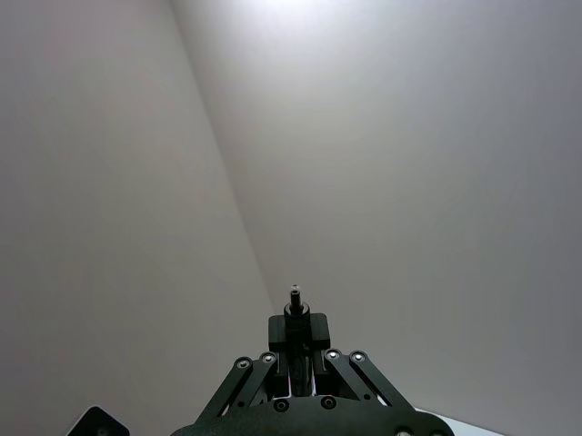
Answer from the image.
1. In this image, which is closer: the surface at 243,93 or the surface at 295,52?
surface at 295,52
2. How far back from the lens is the surface at 401,124? In cm, please. A rough figure will do. Digits only.
55
3. I want to know how far the surface at 126,415 is from the camera. In cm, please. A rough figure will do. Digits only.
63
4. dist the surface at 126,415 to the surface at 401,124? In cm, please. A rough figure will do. Digits only.
68
